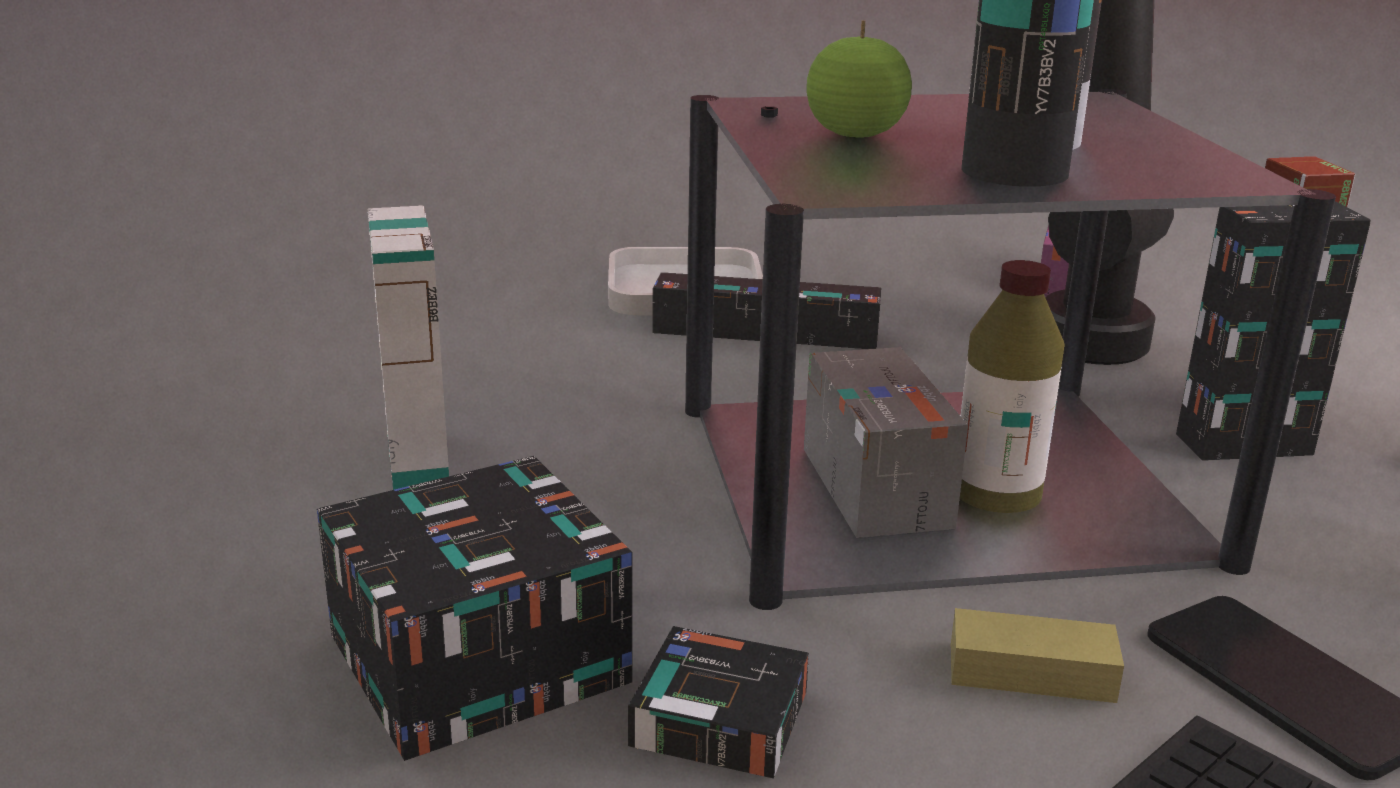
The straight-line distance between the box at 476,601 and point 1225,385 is 570 mm.
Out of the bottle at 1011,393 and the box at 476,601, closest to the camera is the box.
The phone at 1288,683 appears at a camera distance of 710 mm.
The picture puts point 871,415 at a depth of 829 mm.
